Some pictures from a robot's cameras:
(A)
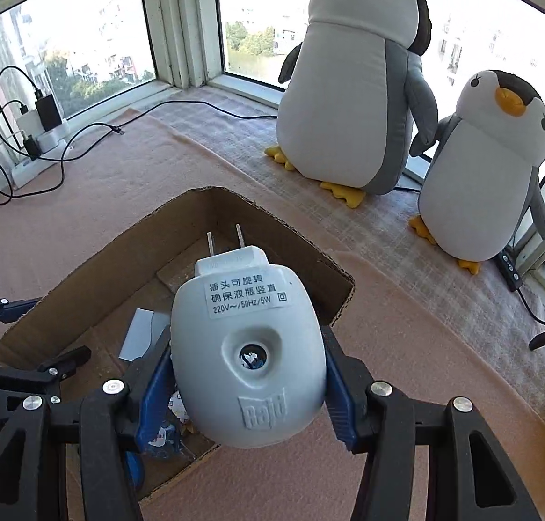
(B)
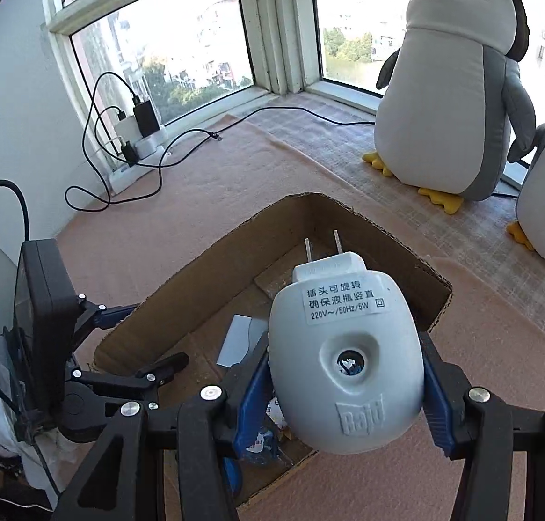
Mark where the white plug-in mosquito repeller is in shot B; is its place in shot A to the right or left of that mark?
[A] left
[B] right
A

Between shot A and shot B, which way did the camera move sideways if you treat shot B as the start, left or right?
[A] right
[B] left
A

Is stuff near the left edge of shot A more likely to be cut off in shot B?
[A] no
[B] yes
A

